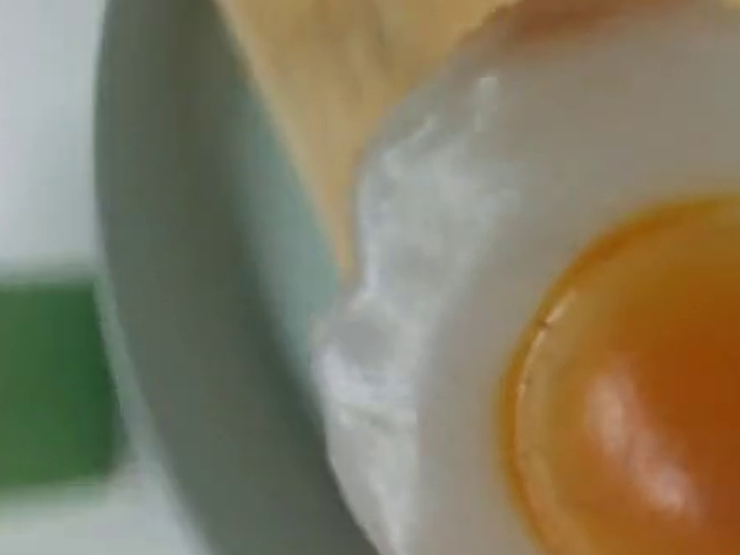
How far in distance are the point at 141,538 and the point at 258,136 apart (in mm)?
72

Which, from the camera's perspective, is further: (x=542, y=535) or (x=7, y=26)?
(x=7, y=26)

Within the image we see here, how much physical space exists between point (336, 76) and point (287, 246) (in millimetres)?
36

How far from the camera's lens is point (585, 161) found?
0.12m

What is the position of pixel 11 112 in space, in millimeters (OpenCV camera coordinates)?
(-66, -31, 289)

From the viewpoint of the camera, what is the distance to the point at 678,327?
0.12 meters

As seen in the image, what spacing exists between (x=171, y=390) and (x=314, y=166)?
0.143 ft

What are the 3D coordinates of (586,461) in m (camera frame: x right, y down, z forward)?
(0.017, 0.014, 0.119)

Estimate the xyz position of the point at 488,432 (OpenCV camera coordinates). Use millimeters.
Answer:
(10, 12, 124)

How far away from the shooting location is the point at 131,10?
255 millimetres

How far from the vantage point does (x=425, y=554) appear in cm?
12.5

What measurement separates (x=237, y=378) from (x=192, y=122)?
44 mm

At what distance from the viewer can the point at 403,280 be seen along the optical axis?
12.7cm

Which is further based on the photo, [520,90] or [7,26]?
[7,26]

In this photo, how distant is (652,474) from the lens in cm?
11.6

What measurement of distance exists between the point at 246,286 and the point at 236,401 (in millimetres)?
20

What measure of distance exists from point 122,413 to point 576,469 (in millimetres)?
165

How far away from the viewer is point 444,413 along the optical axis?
125mm

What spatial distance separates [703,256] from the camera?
118mm

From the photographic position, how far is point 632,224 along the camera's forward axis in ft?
0.40
